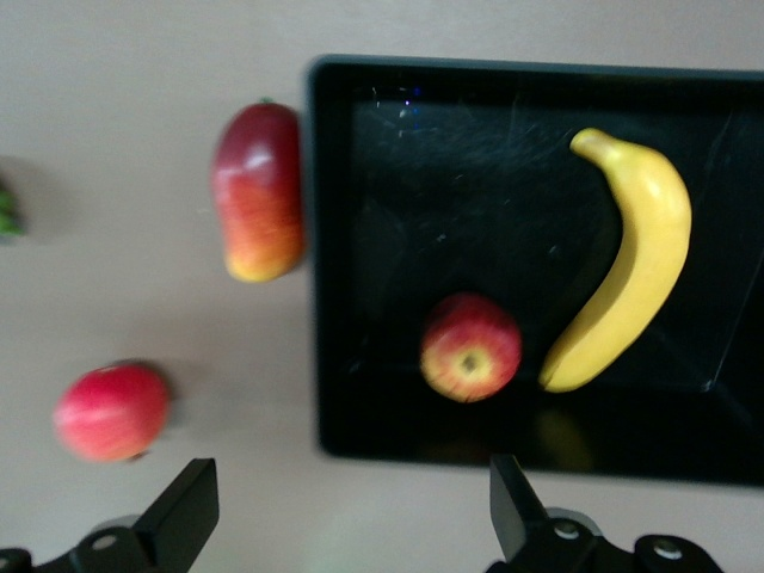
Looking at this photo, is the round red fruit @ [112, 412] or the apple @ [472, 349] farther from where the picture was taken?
The round red fruit.

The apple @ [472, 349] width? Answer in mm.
69 mm.

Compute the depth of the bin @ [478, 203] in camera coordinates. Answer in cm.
33.0 cm.

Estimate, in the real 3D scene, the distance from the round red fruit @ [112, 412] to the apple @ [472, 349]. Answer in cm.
28.2 cm.

